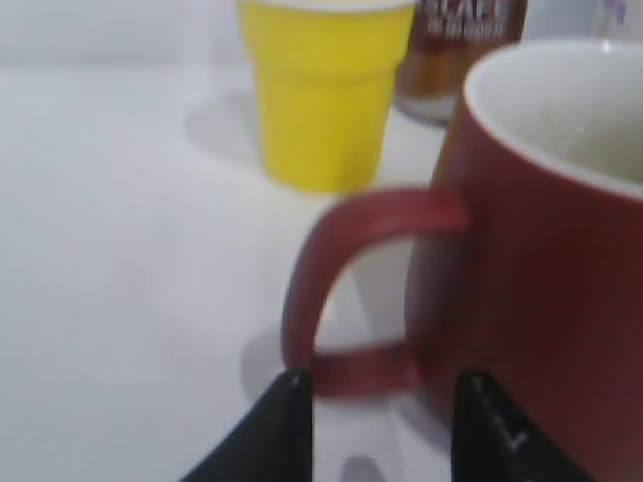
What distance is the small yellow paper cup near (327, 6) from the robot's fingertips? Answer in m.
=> Distance is 0.137 m.
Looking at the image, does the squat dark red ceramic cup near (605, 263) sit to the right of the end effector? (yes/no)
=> Yes.
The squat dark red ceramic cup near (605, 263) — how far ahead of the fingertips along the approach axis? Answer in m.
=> The squat dark red ceramic cup near (605, 263): 0.012 m.
